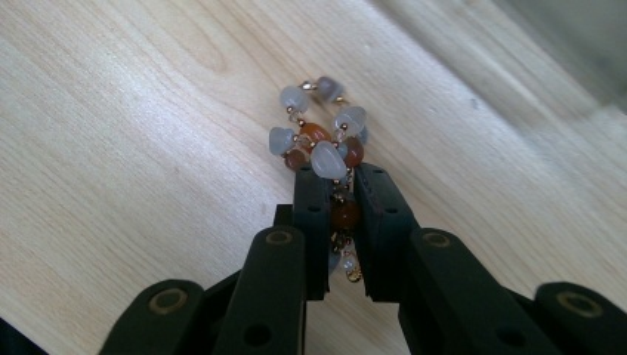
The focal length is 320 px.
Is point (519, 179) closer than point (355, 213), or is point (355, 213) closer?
point (355, 213)

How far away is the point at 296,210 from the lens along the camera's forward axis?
7.7 cm

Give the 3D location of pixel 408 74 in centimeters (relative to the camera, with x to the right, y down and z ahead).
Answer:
(3.3, -3.5, 11.0)

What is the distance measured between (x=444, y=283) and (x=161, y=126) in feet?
0.343

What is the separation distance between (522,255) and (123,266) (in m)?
0.150

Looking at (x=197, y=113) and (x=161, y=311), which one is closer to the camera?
(x=161, y=311)

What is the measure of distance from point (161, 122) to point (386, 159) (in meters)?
0.082

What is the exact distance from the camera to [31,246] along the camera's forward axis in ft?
0.407

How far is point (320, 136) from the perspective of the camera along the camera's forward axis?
0.093m

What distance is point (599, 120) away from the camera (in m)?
0.110

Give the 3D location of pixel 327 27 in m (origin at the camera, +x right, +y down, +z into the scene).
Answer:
(0.005, -0.051, 0.109)

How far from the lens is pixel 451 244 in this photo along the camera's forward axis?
69 mm

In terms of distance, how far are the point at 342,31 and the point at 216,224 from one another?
8.2 cm

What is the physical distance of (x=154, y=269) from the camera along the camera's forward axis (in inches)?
4.83

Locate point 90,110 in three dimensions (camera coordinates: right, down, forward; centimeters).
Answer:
(-8.1, -2.4, 11.6)

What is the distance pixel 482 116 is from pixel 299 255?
0.085 m

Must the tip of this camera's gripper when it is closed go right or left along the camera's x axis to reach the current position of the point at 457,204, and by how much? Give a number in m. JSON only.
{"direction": "right", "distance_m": 0.043}

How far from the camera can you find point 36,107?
11.7cm

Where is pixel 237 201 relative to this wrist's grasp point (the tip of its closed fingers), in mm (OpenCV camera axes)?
(-37, 3, 6)

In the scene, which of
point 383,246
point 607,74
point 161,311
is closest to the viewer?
point 161,311

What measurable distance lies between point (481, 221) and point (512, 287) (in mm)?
28

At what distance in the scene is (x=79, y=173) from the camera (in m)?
0.119

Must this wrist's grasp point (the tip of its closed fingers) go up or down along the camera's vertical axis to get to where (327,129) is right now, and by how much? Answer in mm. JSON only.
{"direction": "up", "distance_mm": 21}

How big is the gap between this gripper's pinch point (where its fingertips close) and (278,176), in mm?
23

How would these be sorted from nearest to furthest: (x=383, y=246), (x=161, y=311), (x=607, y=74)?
(x=161, y=311) → (x=383, y=246) → (x=607, y=74)

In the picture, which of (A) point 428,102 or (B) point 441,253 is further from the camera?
(A) point 428,102

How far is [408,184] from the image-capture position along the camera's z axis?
115 mm
